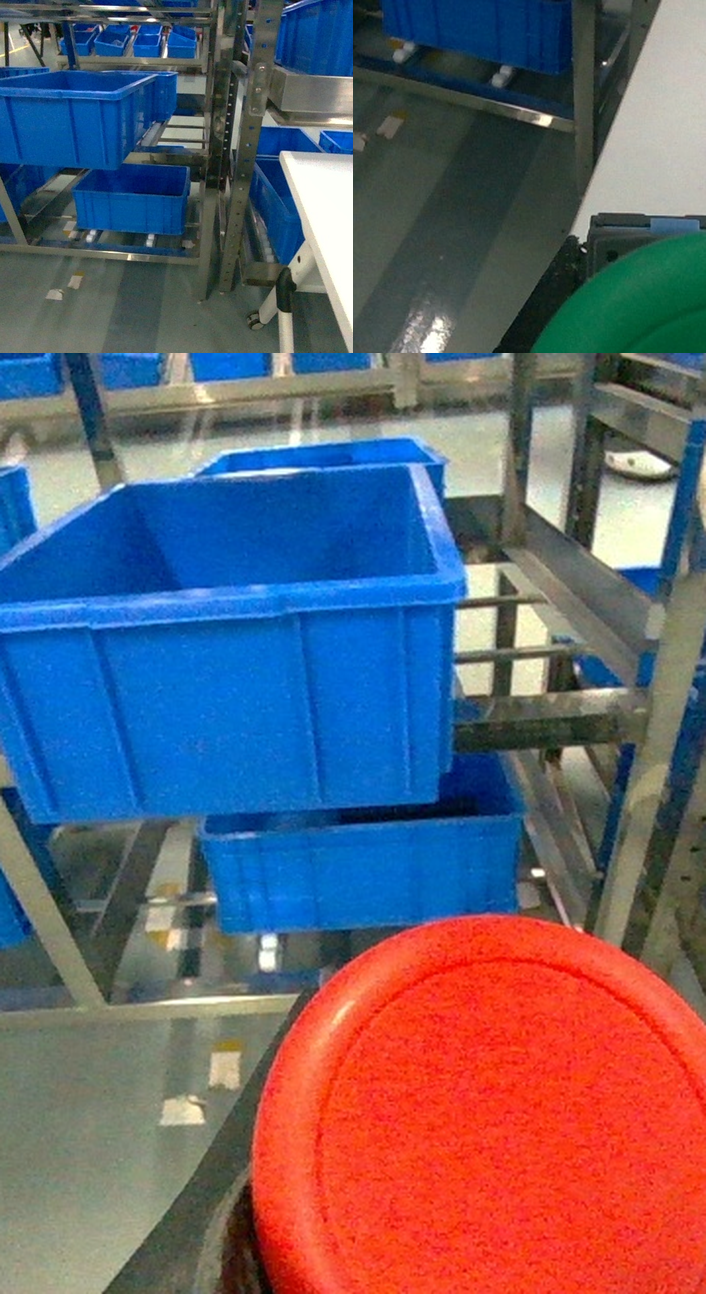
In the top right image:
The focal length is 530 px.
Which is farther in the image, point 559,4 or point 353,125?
point 353,125

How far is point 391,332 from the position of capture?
109.0 cm

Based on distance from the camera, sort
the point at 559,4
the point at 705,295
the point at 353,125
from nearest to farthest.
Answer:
1. the point at 705,295
2. the point at 559,4
3. the point at 353,125

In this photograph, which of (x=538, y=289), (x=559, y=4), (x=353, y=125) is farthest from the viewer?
(x=353, y=125)

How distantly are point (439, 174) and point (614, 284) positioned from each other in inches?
49.13

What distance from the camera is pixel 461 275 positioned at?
114.5 cm

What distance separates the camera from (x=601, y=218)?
115 mm

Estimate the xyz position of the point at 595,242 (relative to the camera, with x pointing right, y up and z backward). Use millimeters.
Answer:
(13, -13, -105)

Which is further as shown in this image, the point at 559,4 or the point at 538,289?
the point at 559,4

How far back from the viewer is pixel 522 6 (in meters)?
1.01

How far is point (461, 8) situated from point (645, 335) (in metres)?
1.08

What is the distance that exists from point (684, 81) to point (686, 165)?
0.282ft

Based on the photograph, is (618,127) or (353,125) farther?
(353,125)

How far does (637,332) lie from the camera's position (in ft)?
0.24

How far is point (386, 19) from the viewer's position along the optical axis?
117.7 cm

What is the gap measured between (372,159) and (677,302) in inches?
52.88

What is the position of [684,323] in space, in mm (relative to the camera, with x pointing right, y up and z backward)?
(21, -20, -71)

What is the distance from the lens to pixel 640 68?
0.42 metres

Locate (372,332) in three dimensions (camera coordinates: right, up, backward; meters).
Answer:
(-0.297, -0.298, -1.095)

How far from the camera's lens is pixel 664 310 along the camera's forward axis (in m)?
0.07

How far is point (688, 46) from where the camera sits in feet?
1.41

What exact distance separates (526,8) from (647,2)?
1.029ft

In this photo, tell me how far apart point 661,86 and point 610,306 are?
351mm
